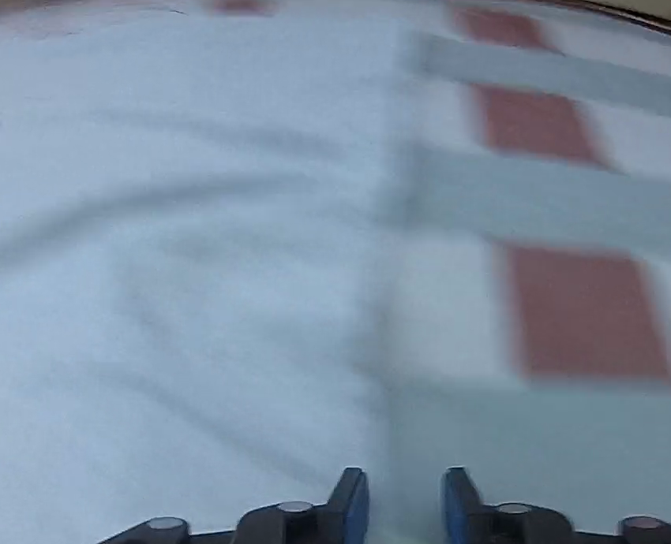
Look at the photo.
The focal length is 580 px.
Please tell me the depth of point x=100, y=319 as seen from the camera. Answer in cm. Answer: 18.5 cm.
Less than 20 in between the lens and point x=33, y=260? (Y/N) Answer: Y.
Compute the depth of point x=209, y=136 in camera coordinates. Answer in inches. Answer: 9.8 in.
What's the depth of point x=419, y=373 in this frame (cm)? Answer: 16.5 cm.
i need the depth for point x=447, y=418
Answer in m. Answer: 0.155 m.
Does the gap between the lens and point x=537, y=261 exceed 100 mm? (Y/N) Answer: Y.
